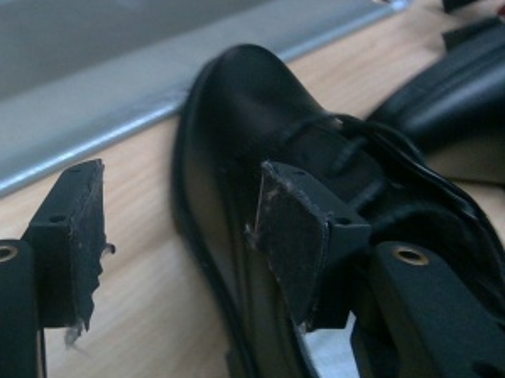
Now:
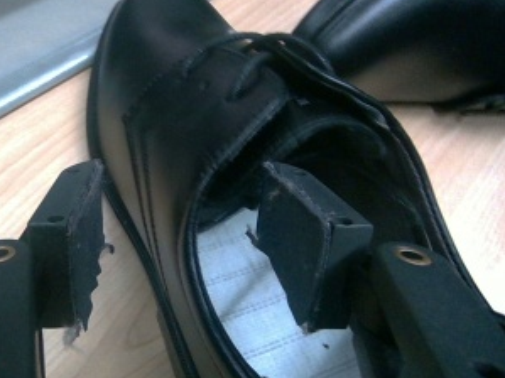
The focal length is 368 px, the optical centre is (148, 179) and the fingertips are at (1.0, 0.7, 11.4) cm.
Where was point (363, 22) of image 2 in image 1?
[444, 108]
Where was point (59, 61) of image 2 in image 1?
[149, 108]
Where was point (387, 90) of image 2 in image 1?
[458, 168]
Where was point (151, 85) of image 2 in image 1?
[247, 148]
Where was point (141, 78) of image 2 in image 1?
[234, 140]
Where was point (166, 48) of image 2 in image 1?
[259, 116]
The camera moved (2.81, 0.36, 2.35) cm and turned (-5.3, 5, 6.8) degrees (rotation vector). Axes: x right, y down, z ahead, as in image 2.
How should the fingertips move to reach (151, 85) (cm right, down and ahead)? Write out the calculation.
Same point in image 1: (247, 148)
Lens distortion: small
With the camera's turn undone = (247, 148) rotated by (5.3, -5, -6.8) degrees = (208, 105)
Parallax in x = 208 - 151 = 57 px
Pixels from centre = 208 - 148 = 60 px
Depth = (focal length * move right - pixels from centre * move ahead) / parallax = (368 * 2.81 - 60 * 2.35) / 57 = (1034.08 - 141) / 57 = 893.08 / 57 = 15.7 cm
Right of the camera = (x - centre x) * depth / focal length = (151 - 148) * 15.7 / 368 = 0.1 cm
Down from the camera = (y - centre y) * depth / focal length = (85 - 179) * 15.7 / 368 = -4.0 cm
From the fingertips = (right, down, depth) - fingertips = (0.1, -4.0, 15.7) - (1.0, 0.7, 11.4) = (-0.9, -4.7, 4.3) cm
Would closing now pinch that exact spot? no
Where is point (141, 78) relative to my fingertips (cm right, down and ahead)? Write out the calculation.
Same point in image 1: (234, 140)
Lens distortion: small
With the camera's turn undone = (234, 140) rotated by (5.3, -5, -6.8) degrees = (195, 98)
Parallax in x = 195 - 141 = 54 px
Pixels from centre = 195 - 148 = 47 px
Depth = (focal length * move right - pixels from centre * move ahead) / parallax = (368 * 2.81 - 47 * 2.35) / 54 = (1034.08 - 110.45) / 54 = 923.63 / 54 = 17.1 cm
Right of the camera = (x - centre x) * depth / focal length = (141 - 148) * 17.1 / 368 = -0.3 cm
Down from the camera = (y - centre y) * depth / focal length = (78 - 179) * 17.1 / 368 = -4.7 cm
From the fingertips = (right, down, depth) - fingertips = (-0.3, -4.7, 17.1) - (1.0, 0.7, 11.4) = (-1.3, -5.4, 5.7) cm
Would closing now pinch that exact spot? no
